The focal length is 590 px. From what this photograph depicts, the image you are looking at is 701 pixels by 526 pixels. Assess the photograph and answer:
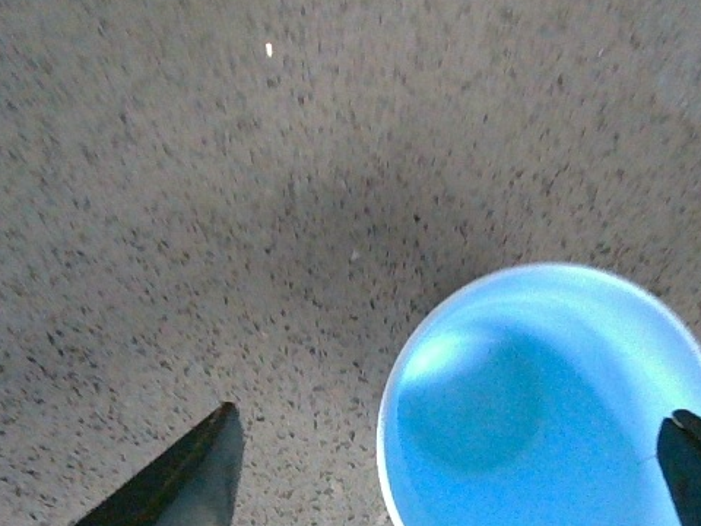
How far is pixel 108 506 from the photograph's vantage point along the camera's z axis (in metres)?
0.07

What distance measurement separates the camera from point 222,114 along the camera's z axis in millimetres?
220

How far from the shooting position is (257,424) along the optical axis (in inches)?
7.84

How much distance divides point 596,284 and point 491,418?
87 millimetres

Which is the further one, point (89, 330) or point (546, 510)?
point (89, 330)

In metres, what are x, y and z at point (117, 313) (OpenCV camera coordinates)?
(-0.080, 0.018, 0.206)

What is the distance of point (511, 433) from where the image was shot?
193 millimetres

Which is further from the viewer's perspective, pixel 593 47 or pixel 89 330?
pixel 593 47

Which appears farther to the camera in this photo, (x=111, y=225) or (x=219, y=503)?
(x=111, y=225)

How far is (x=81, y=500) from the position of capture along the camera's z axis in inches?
7.65

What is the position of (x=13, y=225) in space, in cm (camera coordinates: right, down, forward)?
(-11.6, -1.3, 21.1)

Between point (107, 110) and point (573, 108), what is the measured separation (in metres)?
0.17

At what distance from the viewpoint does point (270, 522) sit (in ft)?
0.63

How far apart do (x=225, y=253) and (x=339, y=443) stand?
7.7 cm

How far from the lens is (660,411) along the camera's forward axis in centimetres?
12.9

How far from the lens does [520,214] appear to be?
0.700ft

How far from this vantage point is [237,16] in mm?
227

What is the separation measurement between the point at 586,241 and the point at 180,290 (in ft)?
0.48

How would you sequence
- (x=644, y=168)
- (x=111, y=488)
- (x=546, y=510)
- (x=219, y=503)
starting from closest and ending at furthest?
(x=219, y=503), (x=546, y=510), (x=111, y=488), (x=644, y=168)

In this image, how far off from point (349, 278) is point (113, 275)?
3.23 inches

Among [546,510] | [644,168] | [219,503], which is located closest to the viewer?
[219,503]

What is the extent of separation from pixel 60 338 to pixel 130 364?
0.03 m

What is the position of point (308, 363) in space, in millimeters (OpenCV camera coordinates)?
(-14, 35, 203)
